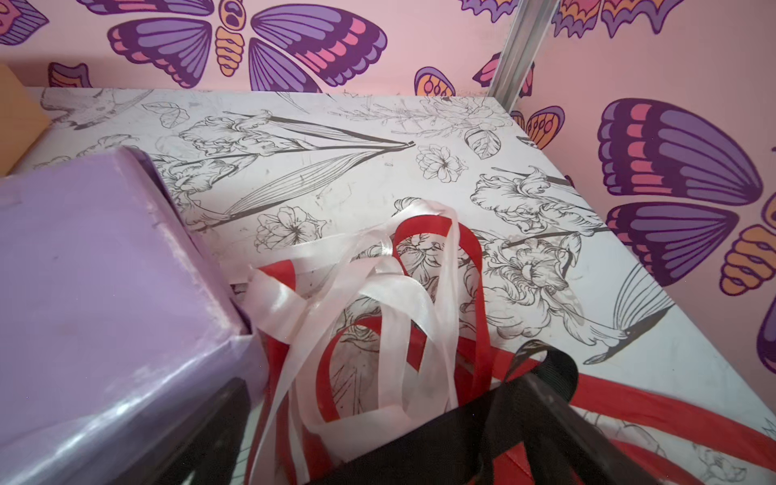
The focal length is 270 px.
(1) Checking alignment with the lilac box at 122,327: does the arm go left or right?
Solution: Left.
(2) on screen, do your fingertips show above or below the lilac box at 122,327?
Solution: Below.
